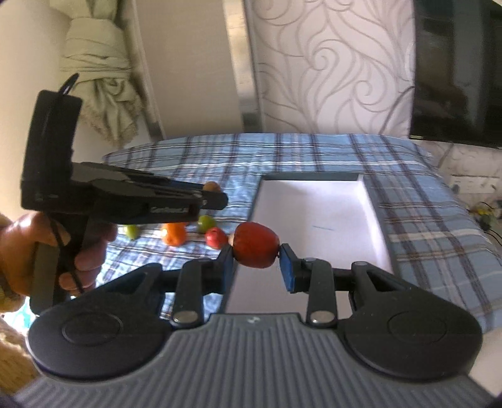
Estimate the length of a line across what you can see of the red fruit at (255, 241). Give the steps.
Actual size ≈ 2.7 cm
Opposite edges: (253, 267), (258, 223)
Size in pixels = √((258 − 253)² + (267 − 223)²) = 44 px
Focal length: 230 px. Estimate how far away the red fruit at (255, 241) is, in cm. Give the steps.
Depth = focal length × actual size ÷ size in pixels = 230 × 2.7 ÷ 44 = 14.1 cm
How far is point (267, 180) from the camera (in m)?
0.425
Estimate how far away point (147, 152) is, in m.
0.602
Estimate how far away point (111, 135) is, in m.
0.623
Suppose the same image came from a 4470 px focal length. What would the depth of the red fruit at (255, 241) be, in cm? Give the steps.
Depth = focal length × actual size ÷ size in pixels = 4470 × 2.7 ÷ 44 = 274.3 cm
